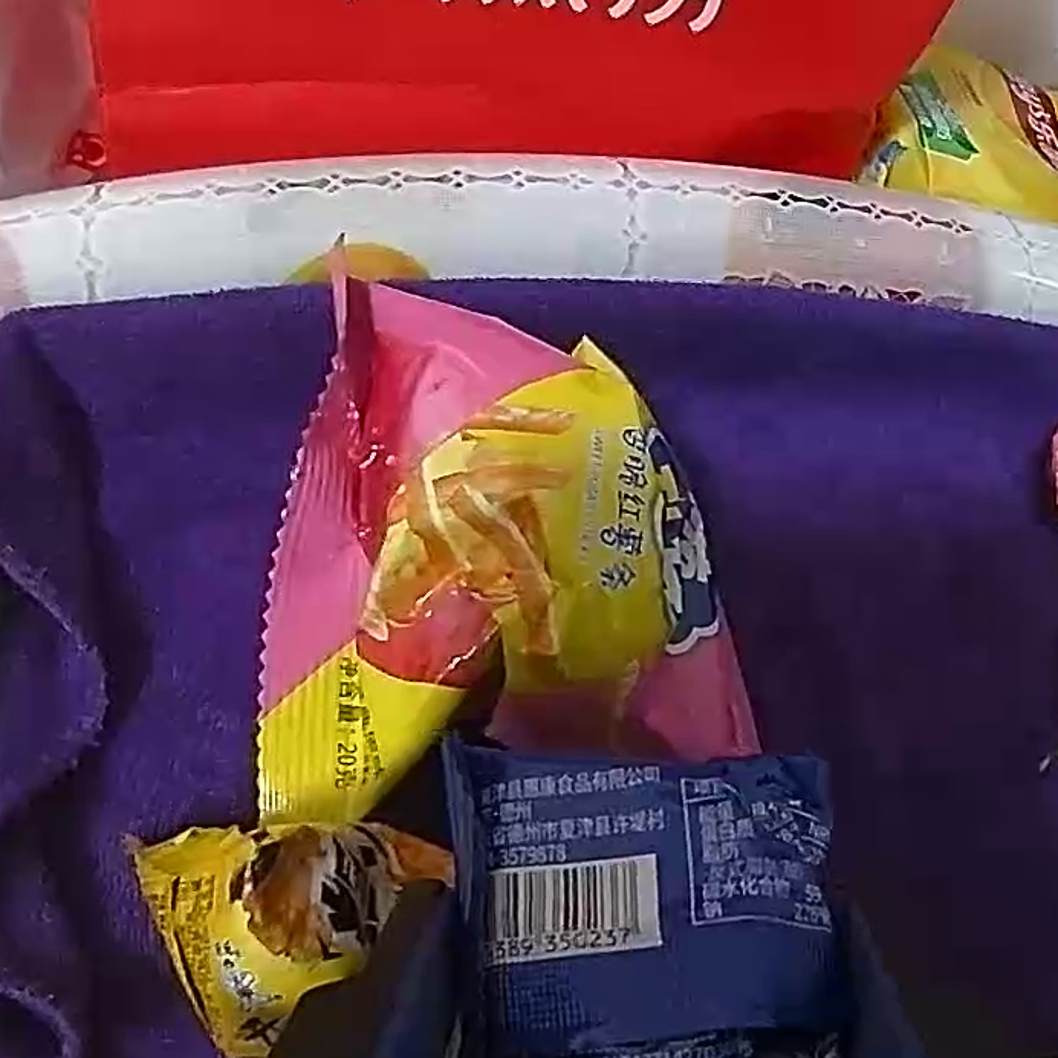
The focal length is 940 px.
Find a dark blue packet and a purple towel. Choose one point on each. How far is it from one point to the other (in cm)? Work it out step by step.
Dark blue packet: pixel (639, 904), depth ≈ 10.9 cm
Purple towel: pixel (860, 448), depth ≈ 23.9 cm
Difference across the image ≈ 10.3 cm
Depth difference = 23.9 - 10.9 = 13.0 cm
Total distance = sqrt(difference across the image^2 + depth difference^2) = sqrt(10.3^2 + 13.0^2) = 16.6 cm
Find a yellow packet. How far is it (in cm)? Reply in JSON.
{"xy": [970, 132], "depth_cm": 28.2}
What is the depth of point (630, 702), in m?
0.145
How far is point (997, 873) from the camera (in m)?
0.197
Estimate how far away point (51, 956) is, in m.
0.127
